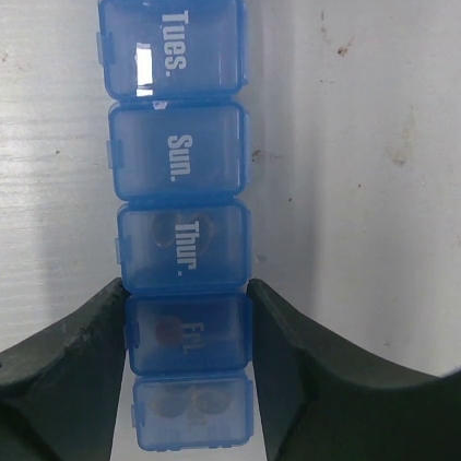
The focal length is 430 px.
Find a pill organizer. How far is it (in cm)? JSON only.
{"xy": [170, 40], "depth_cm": 11.2}
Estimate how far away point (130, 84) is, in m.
0.114
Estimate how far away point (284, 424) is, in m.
0.092
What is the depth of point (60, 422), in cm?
7.2
